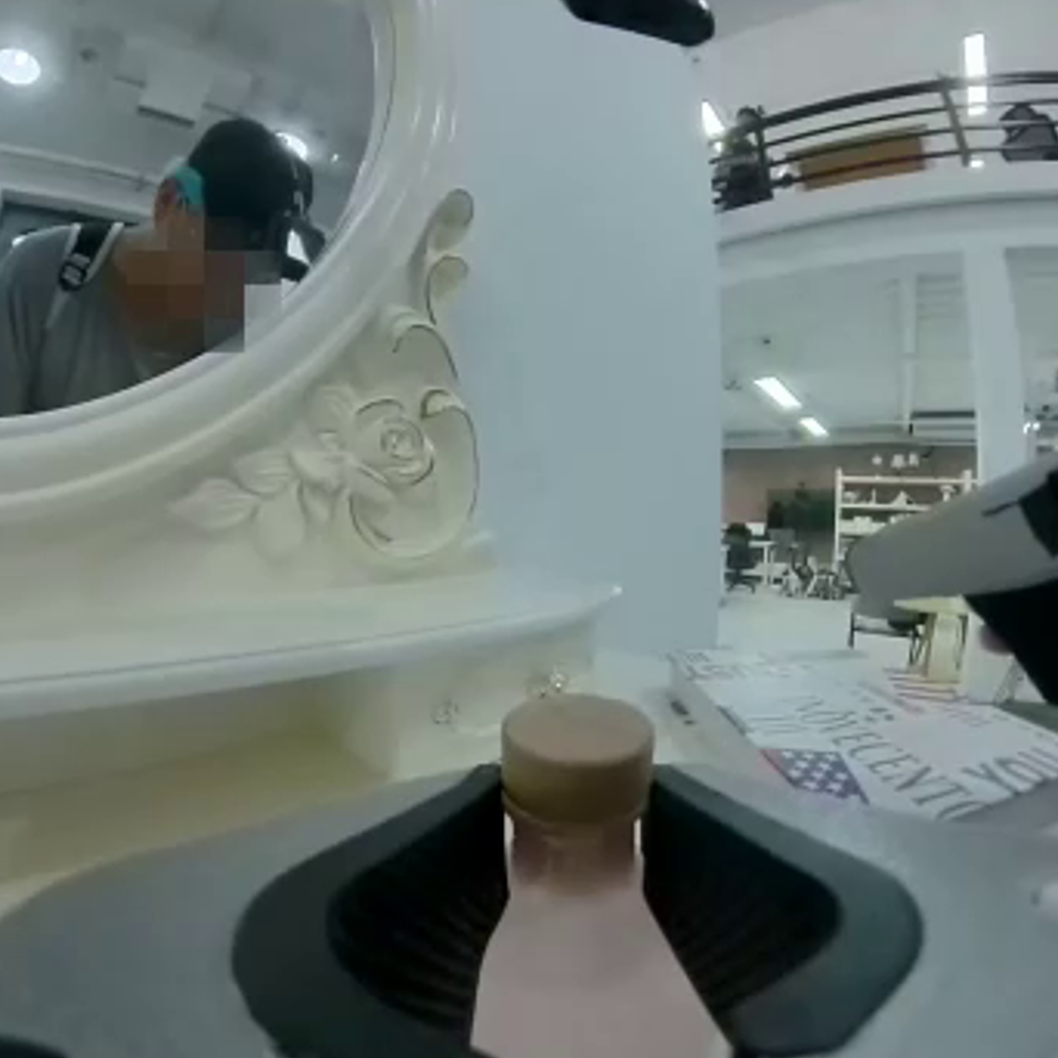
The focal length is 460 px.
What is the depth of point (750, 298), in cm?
327.7
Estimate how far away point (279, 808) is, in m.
0.189
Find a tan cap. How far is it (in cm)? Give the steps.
Position in the image: (576, 750)
Endpoints: (502, 762), (651, 762)
Span in the image = 651 - 502 = 149 px
True span ~ 3.3 cm
Distance = focal length * true span / span in the image = 460 * 3.3 / 149 = 10.2 cm
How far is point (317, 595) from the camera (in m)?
0.283
